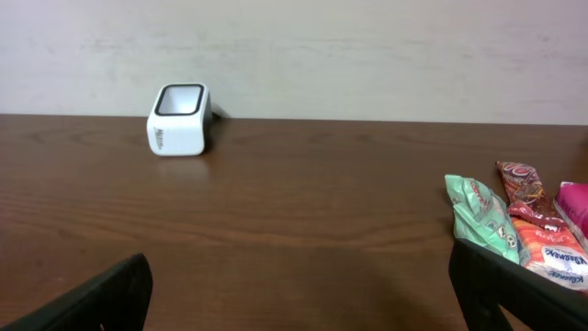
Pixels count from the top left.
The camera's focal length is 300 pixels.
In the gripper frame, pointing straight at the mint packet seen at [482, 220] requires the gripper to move down.
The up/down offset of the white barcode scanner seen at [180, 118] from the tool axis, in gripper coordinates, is 2 in down.
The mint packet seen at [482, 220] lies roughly 11 in from the fingertips.
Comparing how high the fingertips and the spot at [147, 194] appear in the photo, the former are lower.
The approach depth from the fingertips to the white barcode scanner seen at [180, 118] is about 15 in.
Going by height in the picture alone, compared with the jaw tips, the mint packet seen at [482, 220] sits higher.
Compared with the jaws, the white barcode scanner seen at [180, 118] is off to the left.
